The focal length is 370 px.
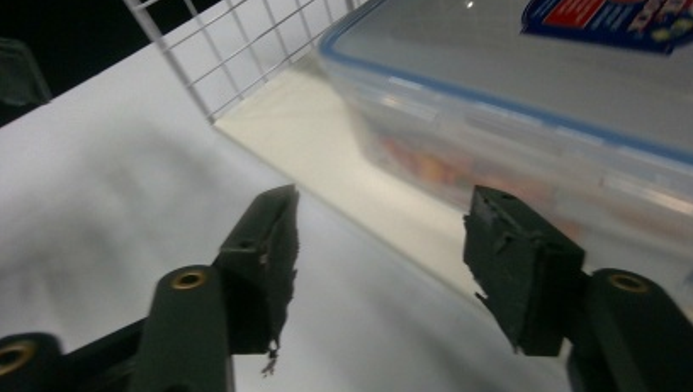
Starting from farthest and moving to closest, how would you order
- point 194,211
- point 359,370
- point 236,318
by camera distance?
point 194,211
point 359,370
point 236,318

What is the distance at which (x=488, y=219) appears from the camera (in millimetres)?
90

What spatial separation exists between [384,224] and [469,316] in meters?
0.055

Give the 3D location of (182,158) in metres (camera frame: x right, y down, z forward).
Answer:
(-0.119, -0.027, 0.268)

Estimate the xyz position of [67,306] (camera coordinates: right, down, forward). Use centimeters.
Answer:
(-15.6, 6.2, 20.4)

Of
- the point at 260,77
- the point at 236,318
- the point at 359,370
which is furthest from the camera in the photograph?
the point at 260,77

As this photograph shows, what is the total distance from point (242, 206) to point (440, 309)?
13.1 centimetres

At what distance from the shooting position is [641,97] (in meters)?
0.190

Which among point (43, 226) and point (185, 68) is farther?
point (185, 68)

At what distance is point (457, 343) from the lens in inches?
5.82

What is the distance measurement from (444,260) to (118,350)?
0.414 feet

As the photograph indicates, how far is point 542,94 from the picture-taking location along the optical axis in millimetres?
207

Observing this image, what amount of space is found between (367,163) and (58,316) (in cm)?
19.0

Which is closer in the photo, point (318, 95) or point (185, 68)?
point (318, 95)

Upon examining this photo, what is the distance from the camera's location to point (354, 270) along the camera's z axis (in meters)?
0.180

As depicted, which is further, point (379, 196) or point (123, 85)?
point (123, 85)

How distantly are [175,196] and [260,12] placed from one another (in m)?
0.254

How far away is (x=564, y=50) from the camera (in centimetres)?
23.1

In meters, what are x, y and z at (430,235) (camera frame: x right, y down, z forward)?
(0.038, 0.018, 0.168)

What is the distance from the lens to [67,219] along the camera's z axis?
252 mm

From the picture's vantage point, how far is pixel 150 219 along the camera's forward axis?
23.5 cm

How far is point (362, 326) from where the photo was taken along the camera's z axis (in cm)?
16.1

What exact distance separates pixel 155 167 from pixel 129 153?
3.6 cm
